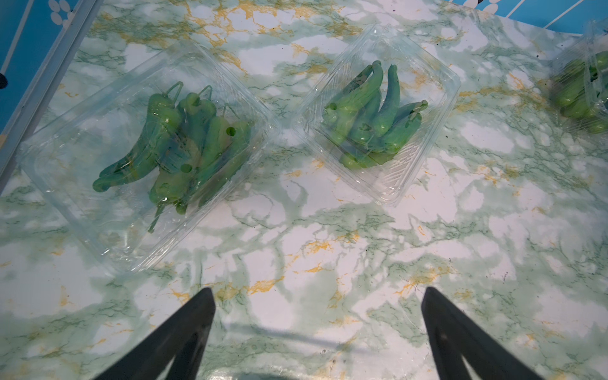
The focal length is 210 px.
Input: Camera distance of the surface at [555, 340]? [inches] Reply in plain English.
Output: Estimated at 9.9 inches.
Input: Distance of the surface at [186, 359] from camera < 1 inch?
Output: No.
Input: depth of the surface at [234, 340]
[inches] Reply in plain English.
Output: Close to 8.2 inches.
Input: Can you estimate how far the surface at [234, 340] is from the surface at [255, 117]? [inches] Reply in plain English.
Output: Just about 9.0 inches.
